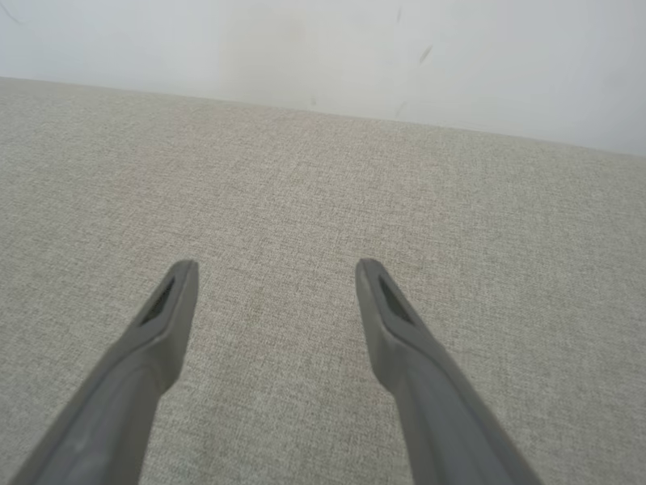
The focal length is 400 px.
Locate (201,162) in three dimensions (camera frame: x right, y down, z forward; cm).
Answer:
(-7.6, -5.0, 24.2)

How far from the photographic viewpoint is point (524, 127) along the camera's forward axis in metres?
0.423

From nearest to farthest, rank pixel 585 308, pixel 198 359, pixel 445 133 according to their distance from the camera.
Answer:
1. pixel 198 359
2. pixel 585 308
3. pixel 445 133

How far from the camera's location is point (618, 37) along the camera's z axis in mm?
347

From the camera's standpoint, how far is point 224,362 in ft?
0.500

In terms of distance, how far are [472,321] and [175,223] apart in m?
0.148

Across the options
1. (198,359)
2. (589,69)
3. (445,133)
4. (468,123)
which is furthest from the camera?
(468,123)

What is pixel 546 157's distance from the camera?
269 mm

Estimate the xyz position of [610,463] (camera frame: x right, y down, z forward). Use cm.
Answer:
(9.5, 7.3, 13.7)

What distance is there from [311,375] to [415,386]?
0.082 m

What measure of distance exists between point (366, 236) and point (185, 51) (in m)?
0.389

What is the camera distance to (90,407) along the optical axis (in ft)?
0.206

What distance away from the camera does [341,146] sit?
0.267 metres

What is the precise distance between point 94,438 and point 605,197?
270 millimetres

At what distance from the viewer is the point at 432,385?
0.240 feet

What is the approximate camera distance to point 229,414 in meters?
0.140

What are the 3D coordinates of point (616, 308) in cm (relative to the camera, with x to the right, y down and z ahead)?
(12.5, 2.8, 17.8)

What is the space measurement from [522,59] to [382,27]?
0.136 meters

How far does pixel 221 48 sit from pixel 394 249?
1.215ft

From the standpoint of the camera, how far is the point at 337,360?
0.508 feet

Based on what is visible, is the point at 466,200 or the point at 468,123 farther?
the point at 468,123

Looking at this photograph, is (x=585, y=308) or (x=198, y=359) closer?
(x=198, y=359)

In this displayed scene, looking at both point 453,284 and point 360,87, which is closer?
point 453,284
